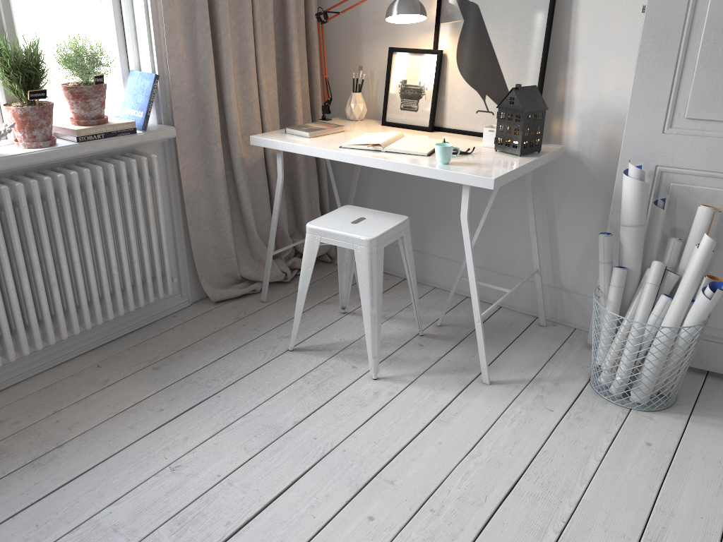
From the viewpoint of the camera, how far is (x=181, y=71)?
8.08 feet

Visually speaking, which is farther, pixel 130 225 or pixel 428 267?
pixel 428 267

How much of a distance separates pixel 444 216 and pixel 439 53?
736mm

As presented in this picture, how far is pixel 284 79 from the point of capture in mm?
2904

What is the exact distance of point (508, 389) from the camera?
227 cm

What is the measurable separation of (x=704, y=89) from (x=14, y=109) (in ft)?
7.41

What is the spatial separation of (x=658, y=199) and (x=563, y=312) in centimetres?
71

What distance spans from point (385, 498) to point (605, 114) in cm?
162

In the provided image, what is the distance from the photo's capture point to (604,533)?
1.66 m

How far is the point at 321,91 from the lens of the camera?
313 centimetres

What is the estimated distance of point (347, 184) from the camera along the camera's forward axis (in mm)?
3226

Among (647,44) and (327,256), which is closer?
(647,44)

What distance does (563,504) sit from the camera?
68.9 inches

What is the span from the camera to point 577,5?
2.31m

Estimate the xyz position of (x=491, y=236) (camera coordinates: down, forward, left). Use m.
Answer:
(-0.14, 2.82, -0.59)

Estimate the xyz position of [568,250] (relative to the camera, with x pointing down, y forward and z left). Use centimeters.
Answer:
(-8, 263, -87)

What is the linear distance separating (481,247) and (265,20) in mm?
1381

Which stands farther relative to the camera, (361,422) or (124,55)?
(124,55)

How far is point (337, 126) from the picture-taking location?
2.65m

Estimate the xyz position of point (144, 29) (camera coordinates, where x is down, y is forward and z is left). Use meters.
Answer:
(-0.92, 2.41, 0.83)

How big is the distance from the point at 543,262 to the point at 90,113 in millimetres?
1897

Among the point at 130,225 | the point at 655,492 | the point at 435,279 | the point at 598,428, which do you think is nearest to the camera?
the point at 655,492

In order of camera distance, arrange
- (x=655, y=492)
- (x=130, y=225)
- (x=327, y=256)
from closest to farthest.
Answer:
(x=655, y=492), (x=130, y=225), (x=327, y=256)
